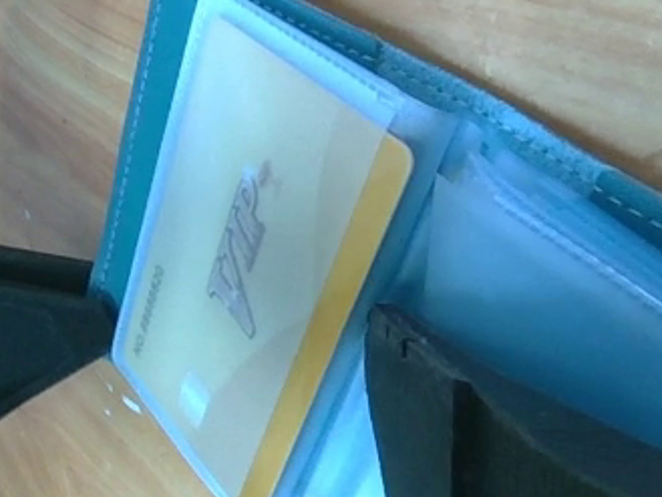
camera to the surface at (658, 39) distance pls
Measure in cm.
About 12.0cm
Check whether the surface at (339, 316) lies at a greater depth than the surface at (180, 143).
No
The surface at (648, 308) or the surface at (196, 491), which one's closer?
The surface at (648, 308)
